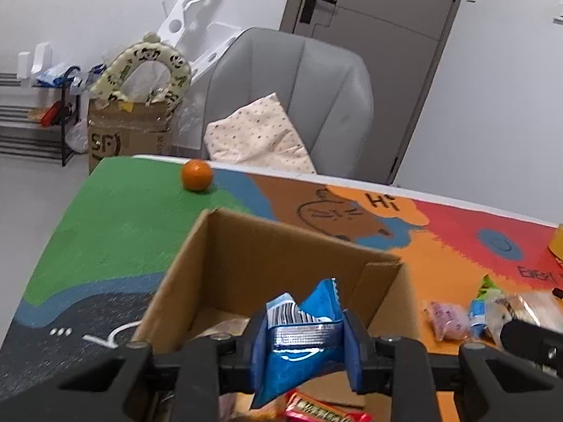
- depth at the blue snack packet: 5 inches
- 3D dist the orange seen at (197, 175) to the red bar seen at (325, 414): 13 inches
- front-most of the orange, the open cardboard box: the open cardboard box
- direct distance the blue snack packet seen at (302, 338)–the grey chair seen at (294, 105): 41 inches
